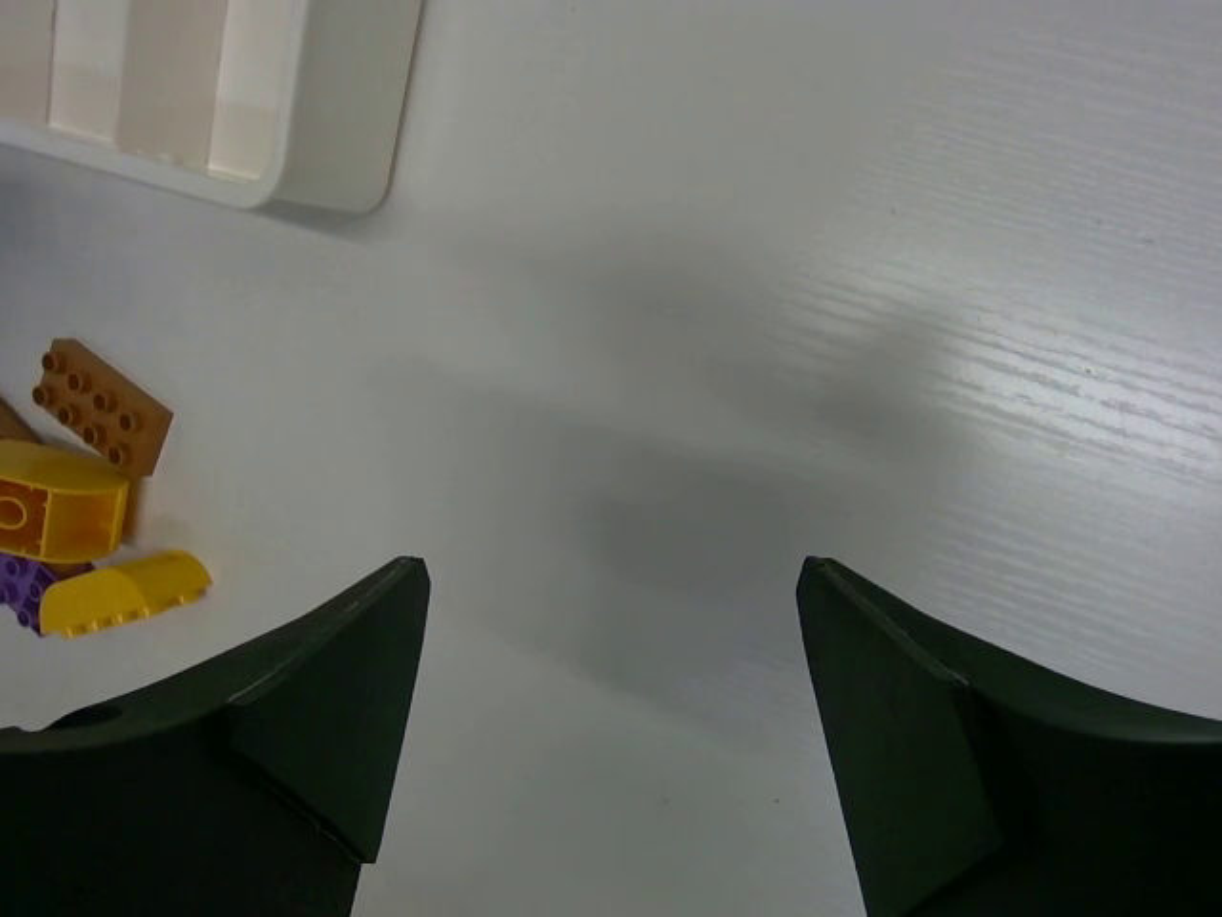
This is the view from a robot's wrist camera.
how wide the brown lego at column 83, row 390 is? -> Maybe 0.032 metres.
I need the actual distance from the yellow curved lego at column 62, row 497 to the brown lego at column 83, row 390, not the on-screen one. -> About 0.049 metres apart.
